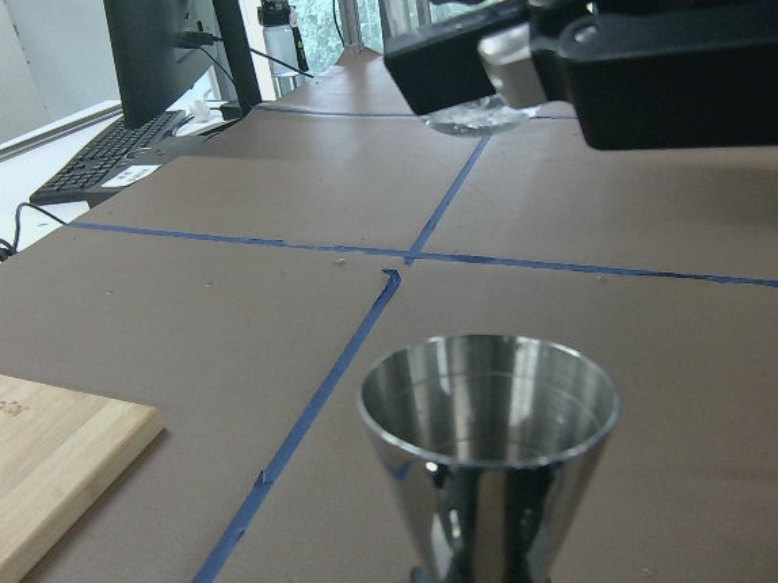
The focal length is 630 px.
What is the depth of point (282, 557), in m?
0.314
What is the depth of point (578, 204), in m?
0.636
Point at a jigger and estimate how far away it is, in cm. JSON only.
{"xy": [489, 427], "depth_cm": 22.1}
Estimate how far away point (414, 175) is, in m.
0.734
